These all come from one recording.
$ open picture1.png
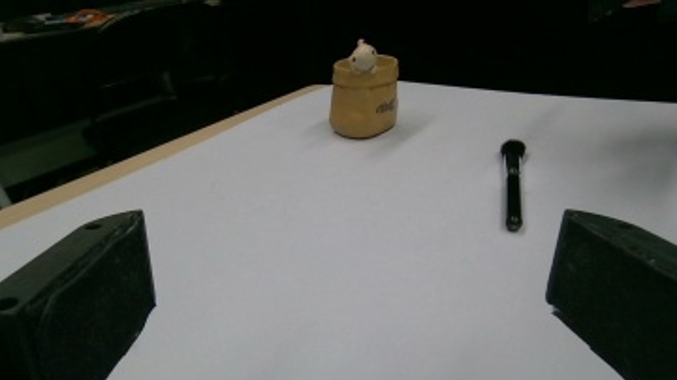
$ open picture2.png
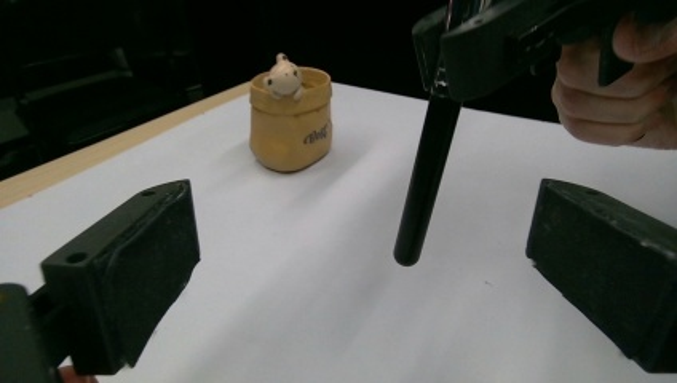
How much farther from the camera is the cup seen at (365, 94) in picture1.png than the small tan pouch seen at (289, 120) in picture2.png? 5.8 inches
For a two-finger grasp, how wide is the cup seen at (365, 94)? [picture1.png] 2.8 inches
